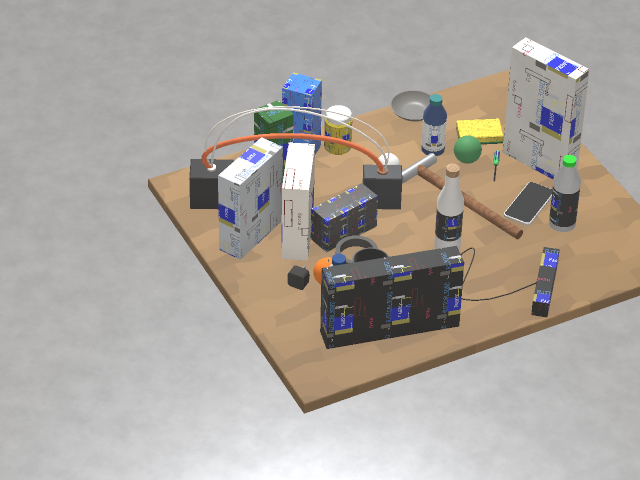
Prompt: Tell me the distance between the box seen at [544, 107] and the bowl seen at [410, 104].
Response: Approx. 0.43 metres

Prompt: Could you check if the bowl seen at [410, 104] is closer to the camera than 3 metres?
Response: No

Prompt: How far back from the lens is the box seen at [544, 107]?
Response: Approx. 5.22 metres

